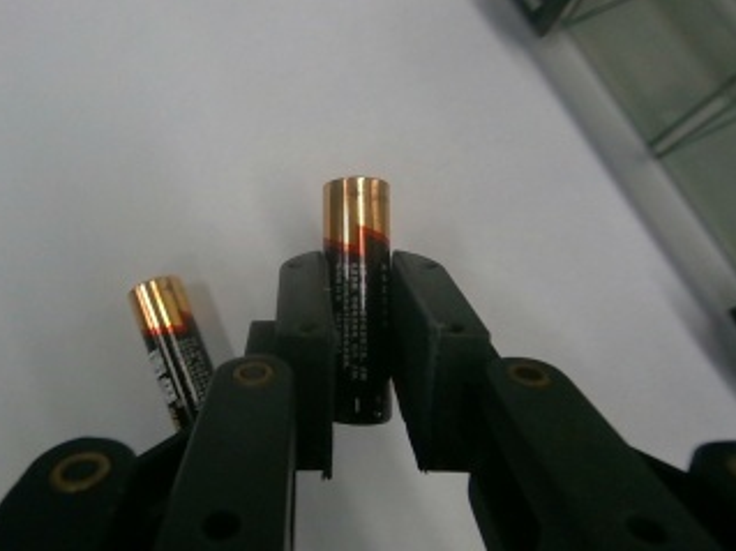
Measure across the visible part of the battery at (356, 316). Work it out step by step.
Real size ≈ 4.8 cm
Edges: (356, 178), (356, 423)
Size in the image = 423 - 178 = 245 px
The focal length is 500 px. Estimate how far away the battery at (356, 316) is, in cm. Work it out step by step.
Depth = focal length * real size / size in the image = 500 * 4.8 / 245 = 9.8 cm
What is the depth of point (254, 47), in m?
0.16
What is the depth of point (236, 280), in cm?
14.1
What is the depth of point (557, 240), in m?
0.14
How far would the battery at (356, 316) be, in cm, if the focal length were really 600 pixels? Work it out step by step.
Depth = focal length * real size / size in the image = 600 * 4.8 / 245 = 11.8 cm
